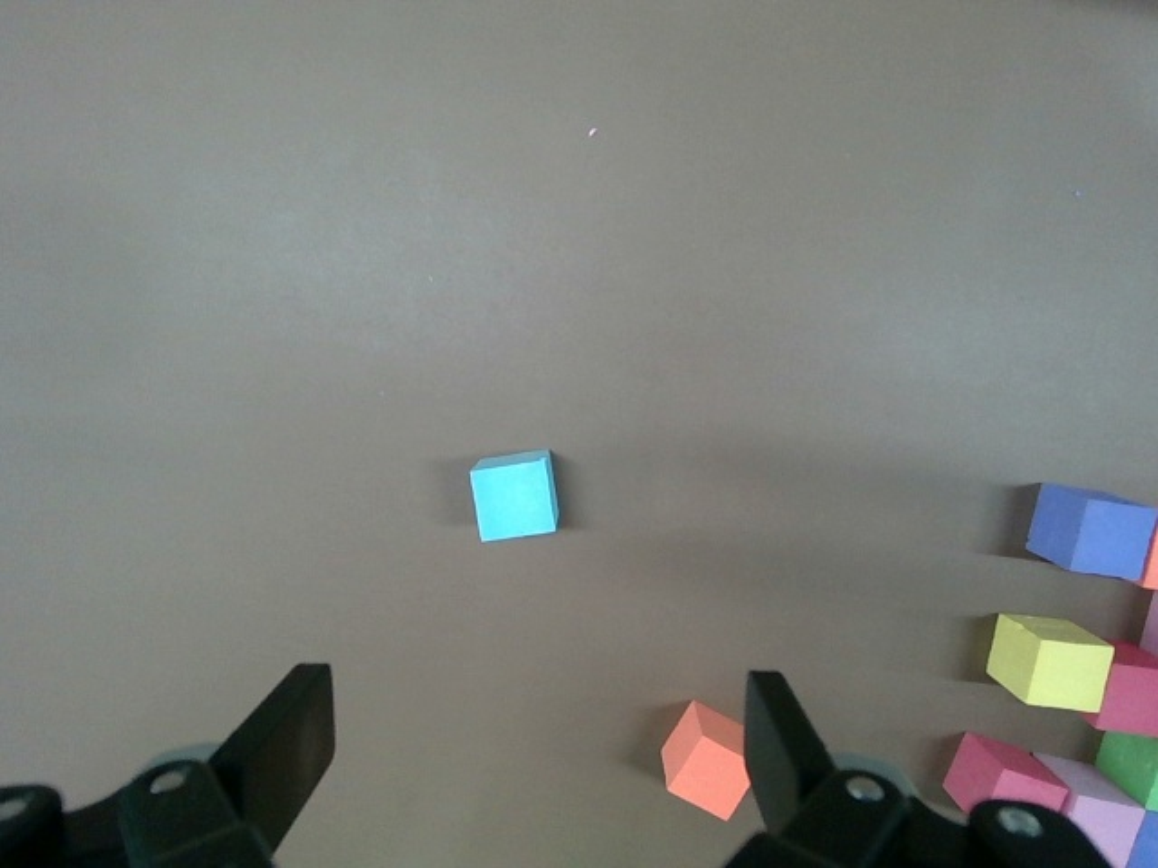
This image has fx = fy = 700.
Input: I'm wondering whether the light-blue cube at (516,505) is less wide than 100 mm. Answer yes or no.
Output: yes
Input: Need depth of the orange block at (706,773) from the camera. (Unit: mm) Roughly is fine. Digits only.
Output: 591
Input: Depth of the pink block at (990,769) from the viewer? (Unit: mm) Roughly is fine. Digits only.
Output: 607
